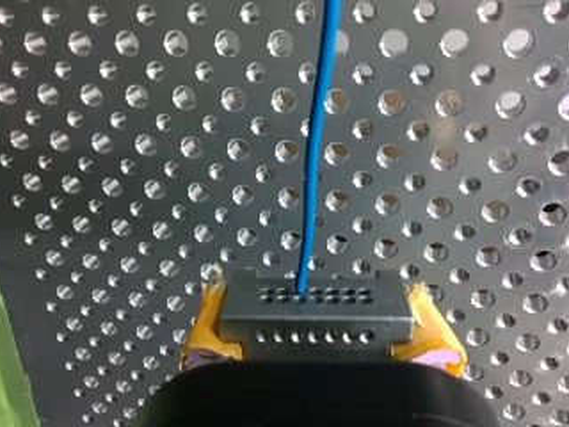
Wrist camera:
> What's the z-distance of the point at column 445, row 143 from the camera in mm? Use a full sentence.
The point at column 445, row 143 is at a depth of 193 mm.
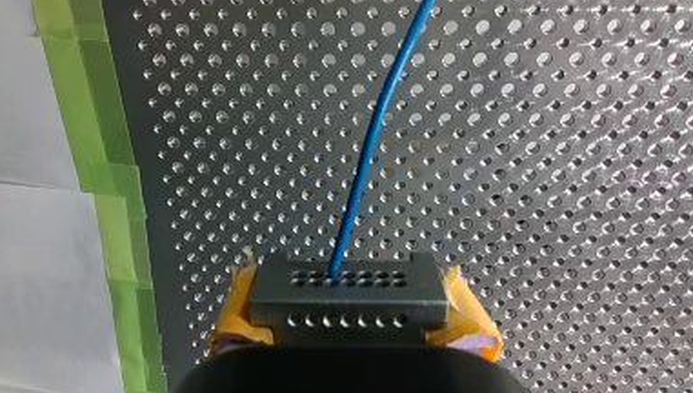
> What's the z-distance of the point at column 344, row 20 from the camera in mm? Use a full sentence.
The point at column 344, row 20 is at a depth of 362 mm.
